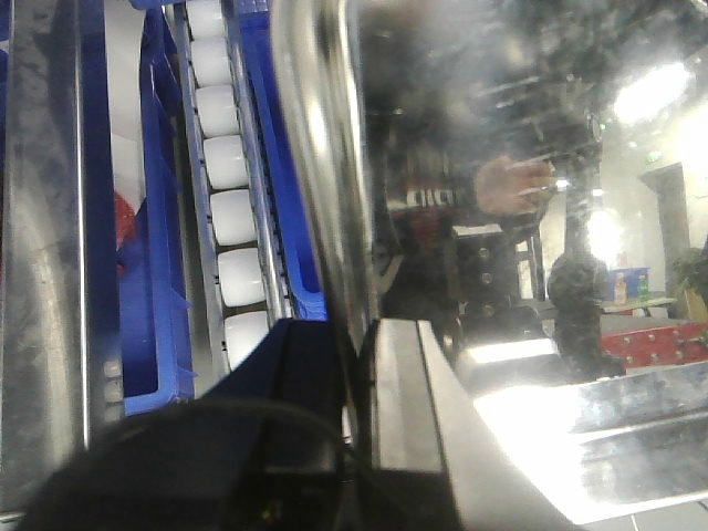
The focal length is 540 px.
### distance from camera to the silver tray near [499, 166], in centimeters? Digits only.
18.3

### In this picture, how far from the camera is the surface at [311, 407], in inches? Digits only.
3.3

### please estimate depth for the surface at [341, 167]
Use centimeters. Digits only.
10.0

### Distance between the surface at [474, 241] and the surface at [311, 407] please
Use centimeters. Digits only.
11.2

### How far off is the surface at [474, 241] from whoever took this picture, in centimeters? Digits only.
18.2

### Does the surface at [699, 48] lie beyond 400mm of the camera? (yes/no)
No.

